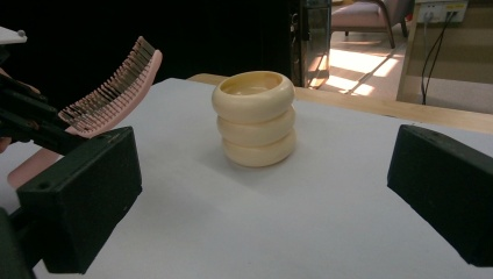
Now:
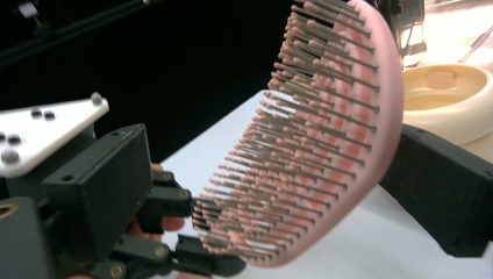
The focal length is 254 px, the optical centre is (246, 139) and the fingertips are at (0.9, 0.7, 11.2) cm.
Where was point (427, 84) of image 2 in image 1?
[264, 84]
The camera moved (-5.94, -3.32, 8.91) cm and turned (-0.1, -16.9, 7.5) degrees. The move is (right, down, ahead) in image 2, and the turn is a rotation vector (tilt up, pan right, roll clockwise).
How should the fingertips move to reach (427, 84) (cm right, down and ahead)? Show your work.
Same point in image 1: (264, 84)
Lens distortion: small
With the camera's turn undone = (264, 84) rotated by (0.1, 16.9, -7.5) degrees = (335, 73)
Disparity in x = 335 − 427 = -92 px
Pixels from centre = 335 − 246 = 89 px
Depth = (focal length × move right − pixels from centre × move ahead) ÷ disparity = (254 × (-5.94) − 89 × 8.91) ÷ (-92) = (-1508.76 − 792.99) ÷ (-92) = -2301.75 ÷ (-92) = 25.0 cm
Right of the camera ≈ 18.1 cm
Down from the camera ≈ -5.5 cm
Offset = (right, down, depth) − fingertips = (18.1, -5.5, 25.0) − (0.9, 0.7, 11.2) = (17.2, -6.2, 13.8) cm
Between the fingers? no
